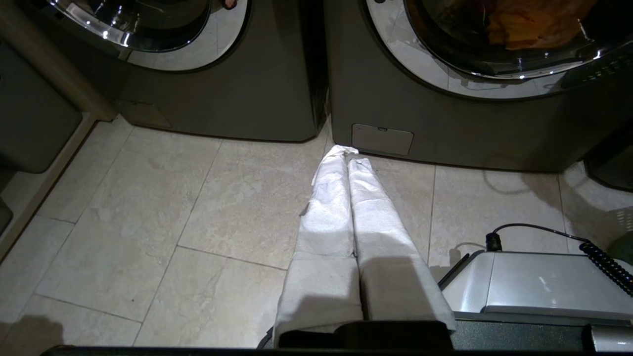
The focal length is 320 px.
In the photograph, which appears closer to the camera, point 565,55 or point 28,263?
point 565,55

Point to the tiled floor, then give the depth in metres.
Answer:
[198, 222], 1.087 metres

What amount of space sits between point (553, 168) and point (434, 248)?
0.431m

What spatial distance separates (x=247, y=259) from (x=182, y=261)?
8.53 inches

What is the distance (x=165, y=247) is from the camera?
1.064 meters

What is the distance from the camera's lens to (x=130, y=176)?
1.237 meters

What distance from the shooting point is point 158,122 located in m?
1.250

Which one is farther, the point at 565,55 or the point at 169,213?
the point at 169,213

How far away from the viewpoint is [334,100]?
0.883 metres

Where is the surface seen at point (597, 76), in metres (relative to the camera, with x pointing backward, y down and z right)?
(-0.627, -0.205, 0.550)

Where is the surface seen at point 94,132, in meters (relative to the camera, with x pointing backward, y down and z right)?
(-1.394, -0.213, -0.946)

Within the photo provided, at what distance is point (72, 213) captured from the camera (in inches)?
47.41

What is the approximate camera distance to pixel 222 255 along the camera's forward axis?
101.3 centimetres

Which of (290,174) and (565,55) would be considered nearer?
(565,55)

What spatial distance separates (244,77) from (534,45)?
68.6 centimetres

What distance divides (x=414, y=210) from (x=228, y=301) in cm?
61.3

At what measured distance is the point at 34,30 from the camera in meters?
1.038

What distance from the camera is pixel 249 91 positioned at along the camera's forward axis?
37.09 inches
